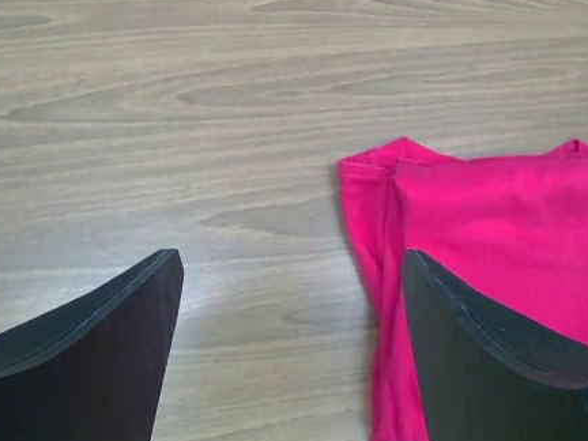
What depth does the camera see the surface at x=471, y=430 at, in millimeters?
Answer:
88 mm
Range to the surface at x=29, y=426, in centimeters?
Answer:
7.4 cm
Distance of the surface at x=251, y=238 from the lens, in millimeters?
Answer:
380 mm
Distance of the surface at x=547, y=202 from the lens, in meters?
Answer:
0.367 m
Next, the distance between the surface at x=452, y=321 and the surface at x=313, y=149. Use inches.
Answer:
12.1 in
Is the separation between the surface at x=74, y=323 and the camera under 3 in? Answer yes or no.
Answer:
no
